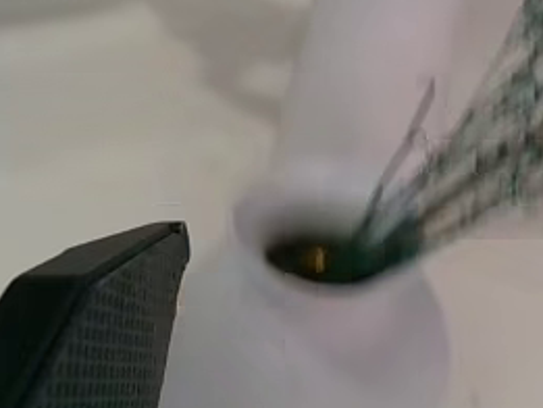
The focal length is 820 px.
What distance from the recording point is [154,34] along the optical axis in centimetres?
48.0

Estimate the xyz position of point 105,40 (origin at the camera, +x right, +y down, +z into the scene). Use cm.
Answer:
(-9.0, -9.0, 47.0)

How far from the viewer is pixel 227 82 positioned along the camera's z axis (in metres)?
0.454

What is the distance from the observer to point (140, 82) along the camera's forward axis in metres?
0.447

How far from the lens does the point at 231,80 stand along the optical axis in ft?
1.494

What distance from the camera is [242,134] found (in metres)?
0.423

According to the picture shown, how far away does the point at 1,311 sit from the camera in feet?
0.254

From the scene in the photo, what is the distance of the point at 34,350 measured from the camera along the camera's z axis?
0.235 ft

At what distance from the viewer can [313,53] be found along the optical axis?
350mm

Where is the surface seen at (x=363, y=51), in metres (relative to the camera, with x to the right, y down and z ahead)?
(0.037, -0.062, 0.329)

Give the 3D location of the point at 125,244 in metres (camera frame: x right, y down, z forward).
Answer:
(-0.015, 0.004, 0.093)

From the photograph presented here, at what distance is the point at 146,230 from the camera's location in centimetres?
10.0
